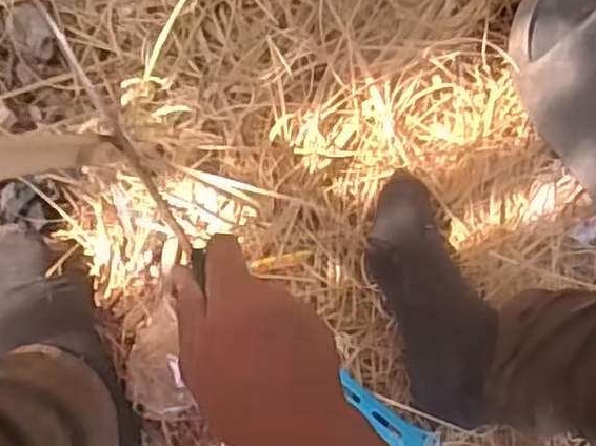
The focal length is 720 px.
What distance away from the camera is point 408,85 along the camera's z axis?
26.68 inches

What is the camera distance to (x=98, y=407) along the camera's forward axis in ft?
1.956

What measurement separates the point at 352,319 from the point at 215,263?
0.274 metres

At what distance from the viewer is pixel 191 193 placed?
2.259 ft

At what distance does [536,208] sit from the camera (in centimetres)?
69.8

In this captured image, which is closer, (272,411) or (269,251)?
(272,411)

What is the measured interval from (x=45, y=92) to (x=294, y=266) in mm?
284

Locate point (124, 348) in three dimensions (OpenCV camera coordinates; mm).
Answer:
(-159, 117, 677)

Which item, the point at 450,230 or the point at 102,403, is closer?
the point at 102,403

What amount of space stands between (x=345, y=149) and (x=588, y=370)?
32.0 centimetres

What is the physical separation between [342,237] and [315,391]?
315 mm

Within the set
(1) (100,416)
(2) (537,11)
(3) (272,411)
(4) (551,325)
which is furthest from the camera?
(2) (537,11)

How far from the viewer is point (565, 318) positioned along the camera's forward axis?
19.12 inches

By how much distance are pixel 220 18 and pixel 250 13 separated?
0.029m

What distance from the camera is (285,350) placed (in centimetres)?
39.3

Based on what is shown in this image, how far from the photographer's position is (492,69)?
71.2 centimetres

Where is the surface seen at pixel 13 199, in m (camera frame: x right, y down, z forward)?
(-0.256, -0.020, 0.684)

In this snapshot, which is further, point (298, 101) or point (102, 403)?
point (298, 101)

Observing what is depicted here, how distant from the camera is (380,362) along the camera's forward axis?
0.672 meters

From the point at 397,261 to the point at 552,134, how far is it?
0.641 feet

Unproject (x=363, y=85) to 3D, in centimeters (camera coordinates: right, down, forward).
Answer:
(6.1, -12.4, 66.1)

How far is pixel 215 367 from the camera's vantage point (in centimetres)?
39.4

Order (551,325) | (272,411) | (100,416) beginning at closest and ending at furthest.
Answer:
(272,411) < (551,325) < (100,416)
